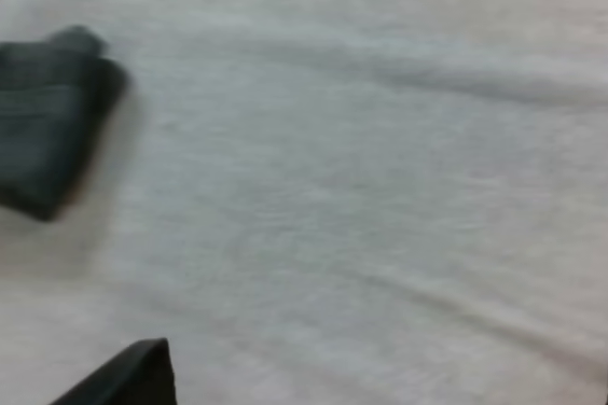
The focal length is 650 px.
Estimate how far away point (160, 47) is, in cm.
57.1
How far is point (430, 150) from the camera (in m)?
0.455
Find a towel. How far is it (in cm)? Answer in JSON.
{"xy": [49, 119], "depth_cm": 52.6}
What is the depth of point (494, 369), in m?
0.397
